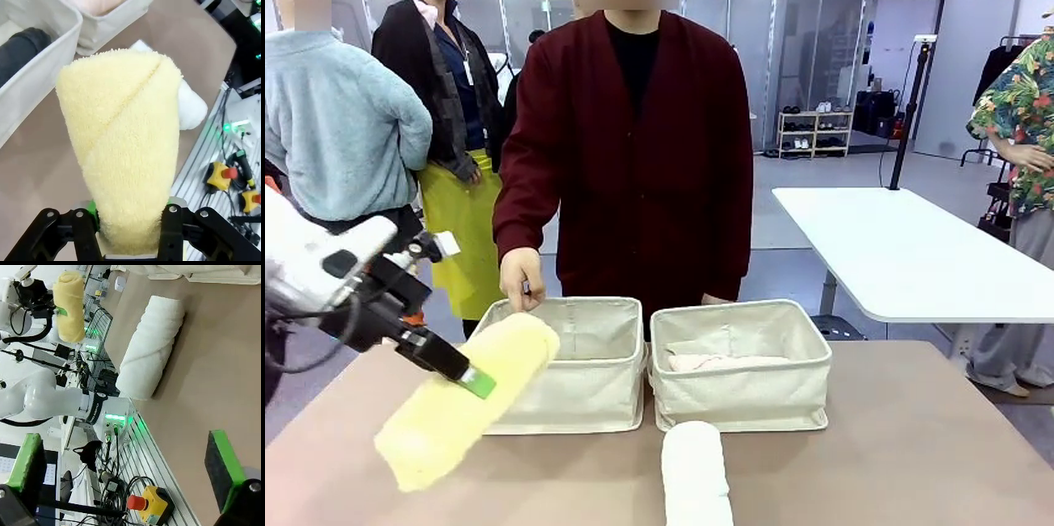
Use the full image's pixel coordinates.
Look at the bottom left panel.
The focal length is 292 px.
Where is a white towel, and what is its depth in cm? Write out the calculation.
Pixel: (152, 346)
Endpoints: (129, 398), (169, 298)
Apparent size = √((169 - 129)² + (398 - 298)²) = 108 px
Real size ≈ 21.4 cm
Distance = focal length · real size / apparent size = 292 · 21.4 / 108 = 57.9 cm
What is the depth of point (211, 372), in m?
0.44
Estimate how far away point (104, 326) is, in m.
2.24
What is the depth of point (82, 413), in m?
1.06
